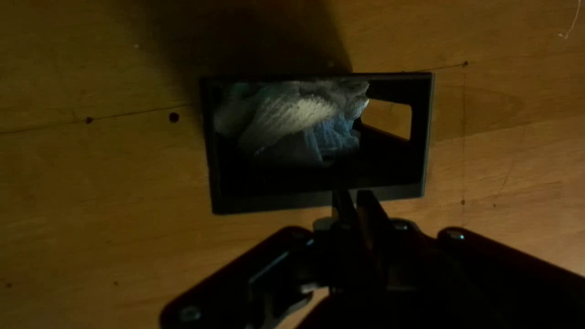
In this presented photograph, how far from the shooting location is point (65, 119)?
0.288 m

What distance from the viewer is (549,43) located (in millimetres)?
355

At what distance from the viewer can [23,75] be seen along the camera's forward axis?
273 millimetres

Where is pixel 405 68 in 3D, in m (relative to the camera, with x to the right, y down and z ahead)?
(0.110, -0.097, 0.332)

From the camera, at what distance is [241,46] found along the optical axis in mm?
297

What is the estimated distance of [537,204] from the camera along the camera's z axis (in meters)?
0.413

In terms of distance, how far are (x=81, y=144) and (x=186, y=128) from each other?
0.298 ft

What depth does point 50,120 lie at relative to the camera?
28.6cm

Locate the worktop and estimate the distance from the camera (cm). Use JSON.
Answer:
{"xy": [114, 205], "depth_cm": 31.6}

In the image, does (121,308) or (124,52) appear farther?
(121,308)

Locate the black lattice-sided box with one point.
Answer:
(269, 203)

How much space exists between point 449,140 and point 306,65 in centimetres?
17.9

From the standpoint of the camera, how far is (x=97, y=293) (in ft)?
1.105

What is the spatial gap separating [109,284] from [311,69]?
29.2 cm

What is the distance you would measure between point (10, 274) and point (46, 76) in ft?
0.627

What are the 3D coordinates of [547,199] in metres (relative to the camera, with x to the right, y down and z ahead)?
(0.313, 0.041, 0.413)

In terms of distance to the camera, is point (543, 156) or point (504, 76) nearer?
point (504, 76)

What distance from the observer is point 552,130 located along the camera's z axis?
0.387m

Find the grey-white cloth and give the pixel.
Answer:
[293,116]

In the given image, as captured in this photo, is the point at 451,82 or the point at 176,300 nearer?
the point at 176,300
